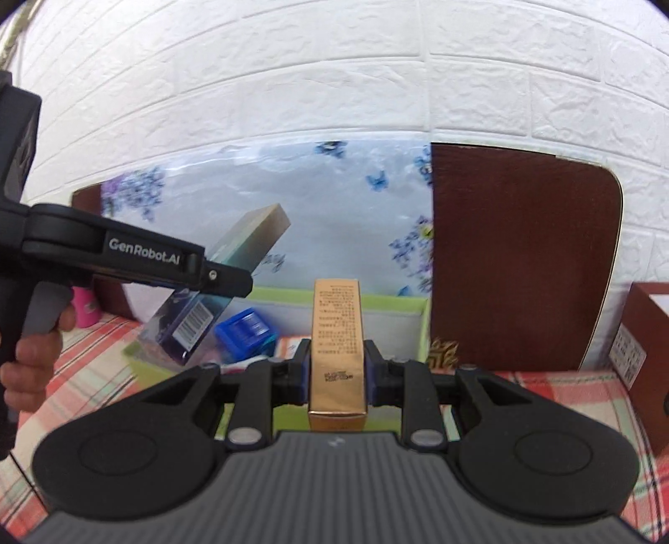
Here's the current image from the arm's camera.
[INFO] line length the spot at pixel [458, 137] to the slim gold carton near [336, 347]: 239 mm
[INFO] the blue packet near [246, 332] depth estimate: 330 mm
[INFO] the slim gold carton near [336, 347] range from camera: 127 mm
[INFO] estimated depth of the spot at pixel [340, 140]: 293 mm
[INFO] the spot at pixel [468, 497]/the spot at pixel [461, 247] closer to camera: the spot at pixel [468, 497]
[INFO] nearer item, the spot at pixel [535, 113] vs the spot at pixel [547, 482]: the spot at pixel [547, 482]
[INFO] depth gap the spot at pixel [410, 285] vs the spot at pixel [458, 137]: 48 mm
